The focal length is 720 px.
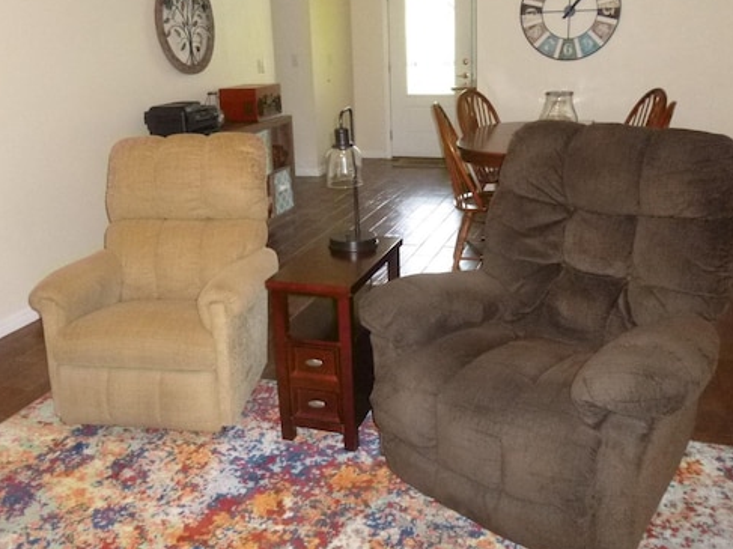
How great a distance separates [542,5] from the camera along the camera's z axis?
16.7 feet

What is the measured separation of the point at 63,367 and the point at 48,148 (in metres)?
1.65

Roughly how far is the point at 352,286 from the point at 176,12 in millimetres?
3309

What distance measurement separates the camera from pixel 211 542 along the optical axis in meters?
2.02

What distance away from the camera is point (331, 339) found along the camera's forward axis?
2386 millimetres

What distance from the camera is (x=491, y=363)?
2005 millimetres

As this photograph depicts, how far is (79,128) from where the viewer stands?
390cm

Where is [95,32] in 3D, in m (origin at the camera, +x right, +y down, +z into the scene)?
(-1.54, -1.37, 3.96)

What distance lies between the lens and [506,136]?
411 cm

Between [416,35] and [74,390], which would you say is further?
[416,35]

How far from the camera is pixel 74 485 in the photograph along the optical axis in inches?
90.2

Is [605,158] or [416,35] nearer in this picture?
[605,158]

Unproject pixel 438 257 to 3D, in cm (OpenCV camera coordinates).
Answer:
(43, -10, 435)

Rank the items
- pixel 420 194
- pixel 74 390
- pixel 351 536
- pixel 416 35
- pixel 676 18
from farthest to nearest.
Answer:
pixel 416 35, pixel 420 194, pixel 676 18, pixel 74 390, pixel 351 536

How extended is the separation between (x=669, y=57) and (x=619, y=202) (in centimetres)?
338

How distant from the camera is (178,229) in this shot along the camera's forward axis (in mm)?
2849

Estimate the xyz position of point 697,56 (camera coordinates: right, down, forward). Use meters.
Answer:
(2.28, -1.50, 5.01)

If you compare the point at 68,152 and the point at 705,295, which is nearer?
the point at 705,295

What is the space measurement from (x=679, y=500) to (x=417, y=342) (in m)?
0.89

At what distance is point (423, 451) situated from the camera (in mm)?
2038

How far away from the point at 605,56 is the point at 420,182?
2.05m

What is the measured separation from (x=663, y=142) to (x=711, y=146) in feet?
0.43

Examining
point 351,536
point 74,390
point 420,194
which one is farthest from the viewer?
point 420,194
